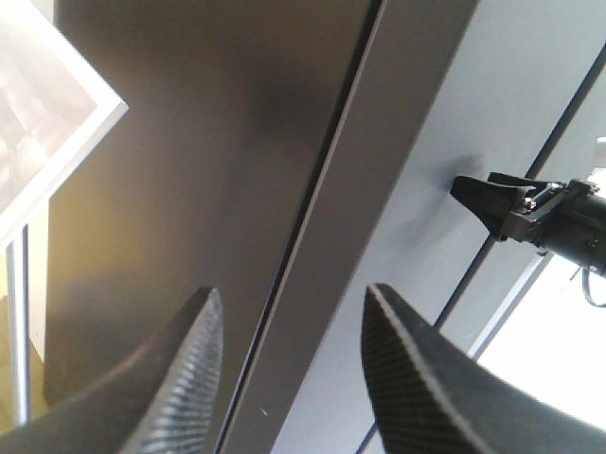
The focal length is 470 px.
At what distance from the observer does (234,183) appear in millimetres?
521

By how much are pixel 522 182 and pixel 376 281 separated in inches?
7.03

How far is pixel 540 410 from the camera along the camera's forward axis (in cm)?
6.8

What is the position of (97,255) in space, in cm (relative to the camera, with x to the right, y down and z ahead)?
(-34.3, 8.4, 82.6)

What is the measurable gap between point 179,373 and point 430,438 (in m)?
0.042

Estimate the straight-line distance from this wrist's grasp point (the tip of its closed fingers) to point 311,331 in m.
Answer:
0.389

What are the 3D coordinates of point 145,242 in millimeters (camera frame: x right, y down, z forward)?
(-215, 51, 685)

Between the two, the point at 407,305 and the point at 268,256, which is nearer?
the point at 407,305

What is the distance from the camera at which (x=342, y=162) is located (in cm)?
41.9

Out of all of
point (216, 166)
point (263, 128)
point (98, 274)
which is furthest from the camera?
point (98, 274)

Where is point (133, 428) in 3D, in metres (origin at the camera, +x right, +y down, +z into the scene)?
(-0.020, 0.028, 0.061)

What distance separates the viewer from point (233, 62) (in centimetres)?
45.1

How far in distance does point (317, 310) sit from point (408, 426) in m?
0.403

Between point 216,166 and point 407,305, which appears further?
point 216,166

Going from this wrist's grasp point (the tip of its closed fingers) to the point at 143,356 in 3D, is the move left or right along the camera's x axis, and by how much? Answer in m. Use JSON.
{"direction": "left", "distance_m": 0.027}

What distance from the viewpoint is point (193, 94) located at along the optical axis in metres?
0.522

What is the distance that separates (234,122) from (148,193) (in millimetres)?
220

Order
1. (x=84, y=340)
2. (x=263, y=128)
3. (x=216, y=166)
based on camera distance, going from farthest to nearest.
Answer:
1. (x=84, y=340)
2. (x=216, y=166)
3. (x=263, y=128)

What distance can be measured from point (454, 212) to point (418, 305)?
0.635 feet

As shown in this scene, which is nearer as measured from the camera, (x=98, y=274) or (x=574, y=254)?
(x=574, y=254)

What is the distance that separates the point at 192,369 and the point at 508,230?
1.325ft

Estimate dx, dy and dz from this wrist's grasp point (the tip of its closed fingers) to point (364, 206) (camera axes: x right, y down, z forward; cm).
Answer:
(6.4, -3.1, 30.1)

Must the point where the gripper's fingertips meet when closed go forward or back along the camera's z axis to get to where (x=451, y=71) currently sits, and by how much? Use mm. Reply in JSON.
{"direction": "forward", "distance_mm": 227}

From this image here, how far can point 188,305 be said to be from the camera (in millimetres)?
102

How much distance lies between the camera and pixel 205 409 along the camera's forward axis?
0.103 m

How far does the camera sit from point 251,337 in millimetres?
554

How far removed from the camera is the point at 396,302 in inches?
4.17
